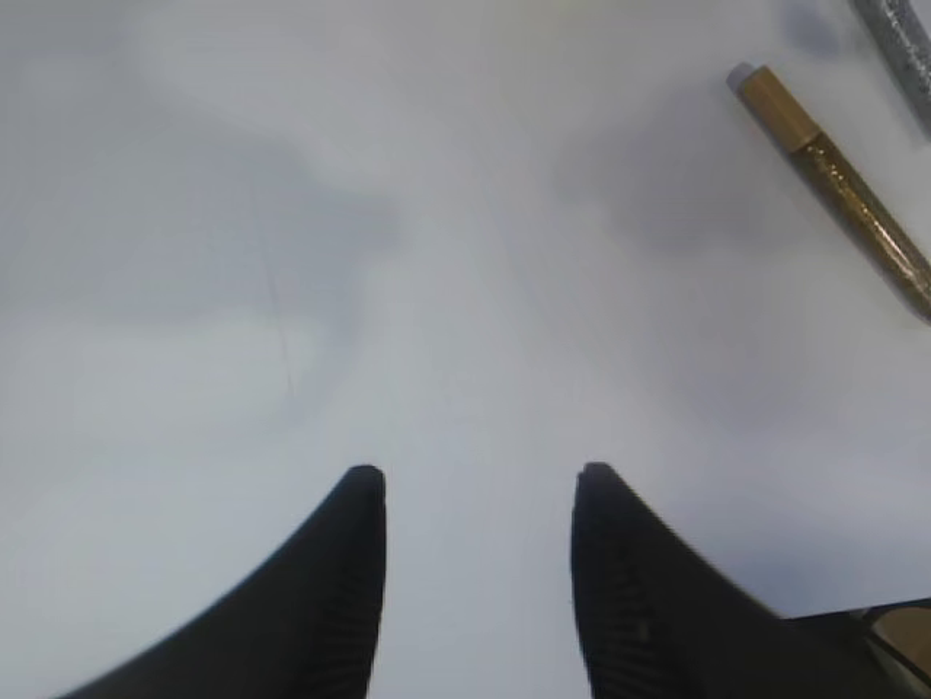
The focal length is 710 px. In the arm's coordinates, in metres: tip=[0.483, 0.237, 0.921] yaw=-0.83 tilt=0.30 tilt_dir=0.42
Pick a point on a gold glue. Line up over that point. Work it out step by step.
Gold glue: pixel (837, 191)
Spot straight below the gripper: (436, 378)
Offset right in the picture: about 0.143 m
Offset up in the picture: about 0.069 m
Picture right, in the arm's axes = (cos(yaw), sin(yaw)) = (cos(-0.83), sin(-0.83)) = (0.675, -0.738)
Picture up, in the arm's axes = (-sin(yaw), cos(yaw)) = (0.738, 0.675)
Move = offset right * picture right + offset up * picture up = 0.143 * (0.675, -0.738) + 0.069 * (0.738, 0.675) = (0.147, -0.059) m
Target = tip + move = (0.483, 0.237) + (0.147, -0.059) = (0.630, 0.178) m
Distance to move = sqrt(0.147^2 + (-0.059)^2) = 0.158 m
Lined up before the move (within 0.02 m)? 0.158 >= 0.02, so no
